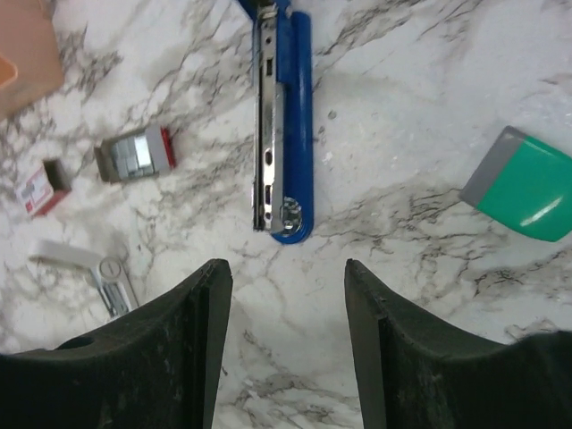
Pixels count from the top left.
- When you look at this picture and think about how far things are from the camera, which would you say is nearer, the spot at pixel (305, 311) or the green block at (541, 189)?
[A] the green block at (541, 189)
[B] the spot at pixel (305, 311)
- A
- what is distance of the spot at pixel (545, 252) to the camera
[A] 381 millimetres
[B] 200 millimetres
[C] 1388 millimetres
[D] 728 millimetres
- B
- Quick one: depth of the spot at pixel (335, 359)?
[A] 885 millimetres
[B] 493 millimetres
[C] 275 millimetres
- C
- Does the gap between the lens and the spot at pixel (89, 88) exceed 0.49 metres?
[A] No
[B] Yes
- A
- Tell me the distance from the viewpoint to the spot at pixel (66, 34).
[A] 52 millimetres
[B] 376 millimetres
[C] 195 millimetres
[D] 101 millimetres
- B
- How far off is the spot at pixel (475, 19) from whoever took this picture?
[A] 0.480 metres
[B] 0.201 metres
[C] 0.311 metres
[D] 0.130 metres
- B
